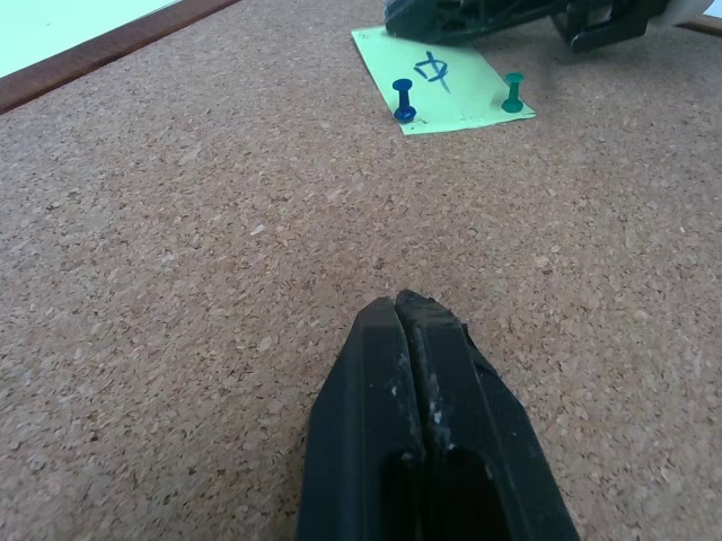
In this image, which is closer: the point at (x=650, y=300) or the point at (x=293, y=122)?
The point at (x=650, y=300).

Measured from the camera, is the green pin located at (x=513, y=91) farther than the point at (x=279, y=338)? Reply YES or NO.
YES.

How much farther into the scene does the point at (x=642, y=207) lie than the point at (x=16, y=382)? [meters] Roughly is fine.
0.04 m.

